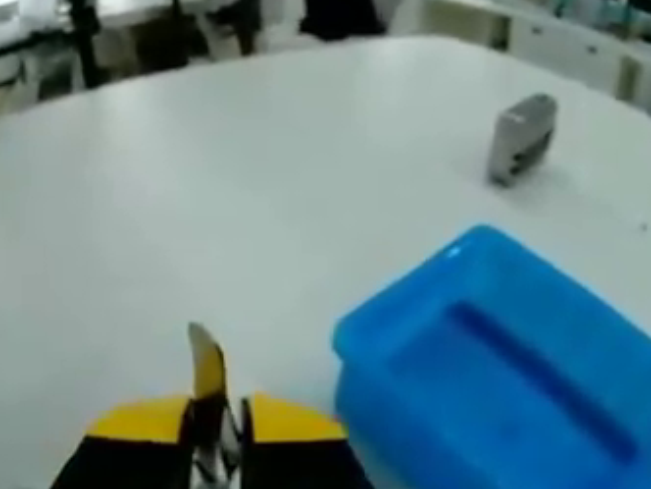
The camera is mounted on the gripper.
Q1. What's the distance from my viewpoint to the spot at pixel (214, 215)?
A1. approximately 30.9 centimeters

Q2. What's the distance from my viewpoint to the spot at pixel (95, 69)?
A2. approximately 68.7 centimeters

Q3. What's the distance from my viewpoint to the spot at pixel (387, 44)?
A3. approximately 85.4 centimeters

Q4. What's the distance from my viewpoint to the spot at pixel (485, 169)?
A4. approximately 39.9 centimeters

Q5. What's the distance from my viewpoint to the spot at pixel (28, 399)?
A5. approximately 16.5 centimeters

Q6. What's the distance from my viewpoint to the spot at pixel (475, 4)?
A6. approximately 254.2 centimeters

